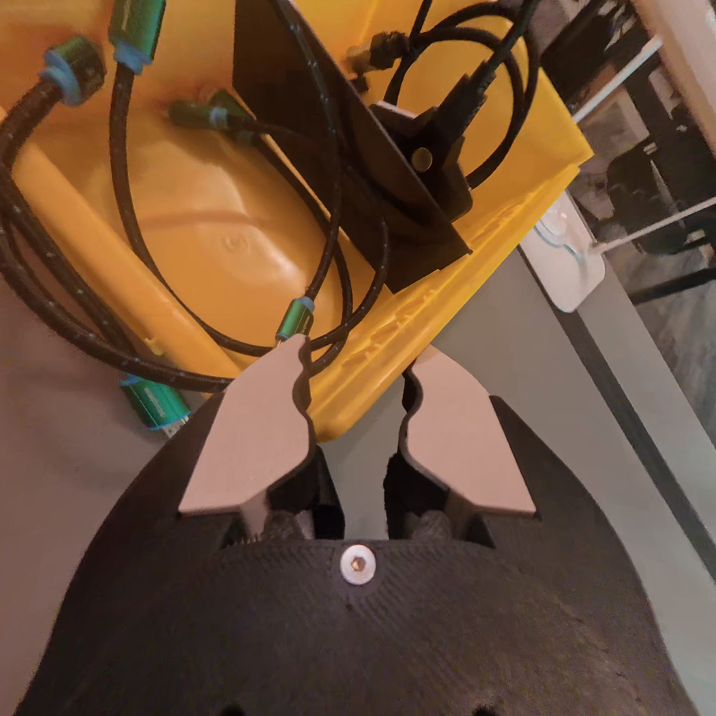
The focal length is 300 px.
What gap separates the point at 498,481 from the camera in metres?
0.068

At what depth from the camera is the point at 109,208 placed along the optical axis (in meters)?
0.162

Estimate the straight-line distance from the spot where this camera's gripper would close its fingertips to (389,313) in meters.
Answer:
0.039

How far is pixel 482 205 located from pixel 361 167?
14.4 cm

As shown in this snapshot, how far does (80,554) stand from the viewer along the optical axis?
12.9 cm

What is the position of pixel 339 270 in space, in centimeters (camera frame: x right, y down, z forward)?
(-1.3, -6.0, 20.7)

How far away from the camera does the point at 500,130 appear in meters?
0.231

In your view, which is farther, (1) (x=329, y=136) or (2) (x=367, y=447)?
(2) (x=367, y=447)

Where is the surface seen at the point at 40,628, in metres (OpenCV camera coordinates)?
(-0.126, 0.107, 0.119)

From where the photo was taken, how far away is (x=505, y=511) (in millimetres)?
62

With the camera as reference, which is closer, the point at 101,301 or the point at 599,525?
the point at 599,525

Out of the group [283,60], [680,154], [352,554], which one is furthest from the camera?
[680,154]

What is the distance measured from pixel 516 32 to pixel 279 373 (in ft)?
0.589

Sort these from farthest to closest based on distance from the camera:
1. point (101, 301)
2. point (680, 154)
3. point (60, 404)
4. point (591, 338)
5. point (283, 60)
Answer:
point (680, 154)
point (591, 338)
point (283, 60)
point (60, 404)
point (101, 301)

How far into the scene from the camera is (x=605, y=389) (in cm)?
35.1

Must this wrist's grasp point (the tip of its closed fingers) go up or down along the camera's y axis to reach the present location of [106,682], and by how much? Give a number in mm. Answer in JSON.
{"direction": "down", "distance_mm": 50}

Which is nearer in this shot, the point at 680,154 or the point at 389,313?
the point at 389,313

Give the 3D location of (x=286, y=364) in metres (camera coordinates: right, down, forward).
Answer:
(-0.025, 0.002, 0.106)

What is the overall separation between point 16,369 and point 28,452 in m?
0.037

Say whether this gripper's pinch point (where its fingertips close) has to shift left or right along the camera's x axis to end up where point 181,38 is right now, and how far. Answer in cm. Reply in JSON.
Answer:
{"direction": "left", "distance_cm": 9.4}

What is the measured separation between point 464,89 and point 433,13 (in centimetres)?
12.4

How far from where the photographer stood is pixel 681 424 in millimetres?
419

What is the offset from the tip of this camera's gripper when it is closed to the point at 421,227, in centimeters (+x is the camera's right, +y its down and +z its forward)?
(3.8, -6.9, 3.3)

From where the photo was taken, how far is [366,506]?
0.623 ft

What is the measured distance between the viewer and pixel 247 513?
0.063 m

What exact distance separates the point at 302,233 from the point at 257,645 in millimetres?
216
